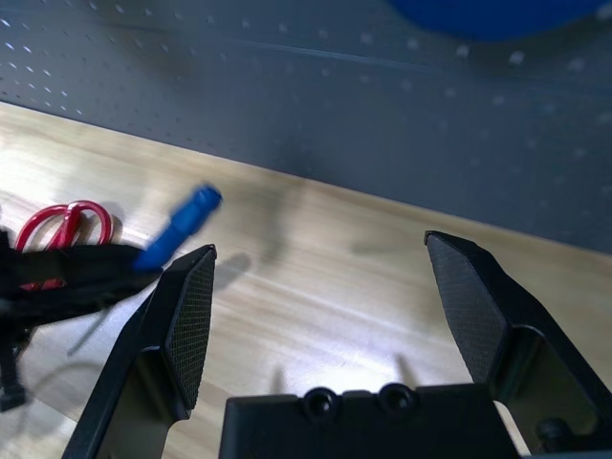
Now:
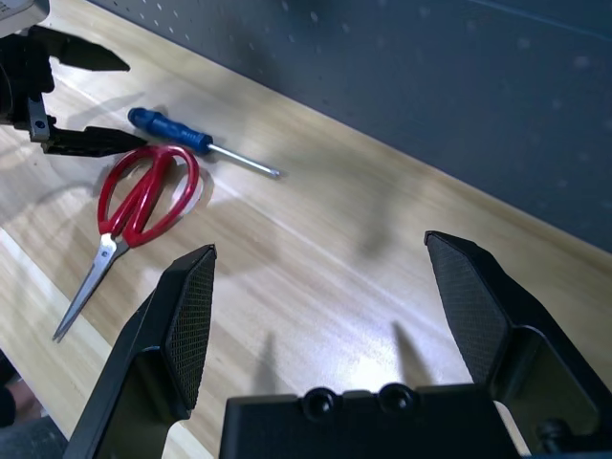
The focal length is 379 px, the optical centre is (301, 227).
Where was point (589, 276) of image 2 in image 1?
hidden
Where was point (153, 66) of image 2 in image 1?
[50, 142]
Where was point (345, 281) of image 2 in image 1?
[252, 286]
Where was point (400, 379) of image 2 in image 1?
[310, 353]
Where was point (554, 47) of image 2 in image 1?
[347, 72]
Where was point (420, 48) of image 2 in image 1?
[264, 88]
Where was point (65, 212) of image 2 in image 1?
out of view
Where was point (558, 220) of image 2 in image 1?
[409, 199]
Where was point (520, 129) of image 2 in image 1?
[353, 134]
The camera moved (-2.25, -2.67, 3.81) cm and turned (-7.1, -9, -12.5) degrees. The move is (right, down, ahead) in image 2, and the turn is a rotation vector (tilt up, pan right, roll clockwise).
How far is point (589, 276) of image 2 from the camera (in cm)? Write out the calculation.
In image 1: hidden, so can't triangulate
Depth ~ 20.2 cm
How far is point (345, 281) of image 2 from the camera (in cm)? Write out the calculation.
In image 1: (252, 286)
Lens distortion: small
With the camera's turn undone = (252, 286) rotated by (7.1, 9, 12.5) degrees = (305, 233)
Shift in y = 233 - 281 = -48 px
Pixels from centre = 233 - 227 = 6 px
Depth = (focal length * move down - pixels from centre * move ahead) / shift = (379 * (-2.67) - 6 * 3.81) / (-48) = (-1011.93 - 22.86) / (-48) = -1034.79 / (-48) = 21.6 cm
